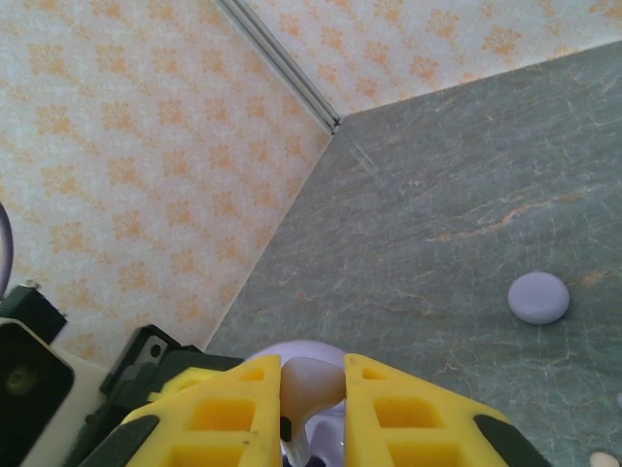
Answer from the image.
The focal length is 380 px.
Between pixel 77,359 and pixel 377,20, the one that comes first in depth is pixel 77,359.
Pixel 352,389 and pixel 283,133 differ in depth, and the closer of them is pixel 352,389.
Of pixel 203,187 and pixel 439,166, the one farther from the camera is pixel 203,187.
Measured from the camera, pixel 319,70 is 83 centimetres away.
